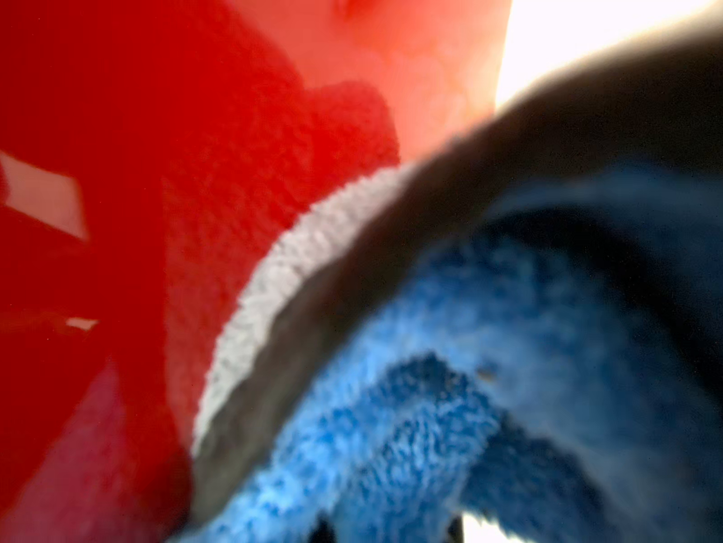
[request] Estimate how far from the lens pixel (x=345, y=443) is.
[reply] About 0.06 m.
[request] In the actual world, pixel (x=418, y=430) is how far from pixel (x=335, y=487)?
[reply] About 0.02 m.
[request] the depth at pixel (x=306, y=503)?
[reply] About 0.06 m.
[request] Kindly provide the distance between pixel (x=327, y=438) and pixel (x=399, y=440).
[reply] About 0.02 m.
[request] Tell me the distance between the camera and pixel (x=418, y=430).
[reply] About 0.07 m.
[request] Depth of pixel (x=402, y=446) from the viewer?
[reply] About 0.07 m.
[request] Please compute the straight-line distance between pixel (x=402, y=446) and pixel (x=345, y=443).
[reply] About 0.02 m.
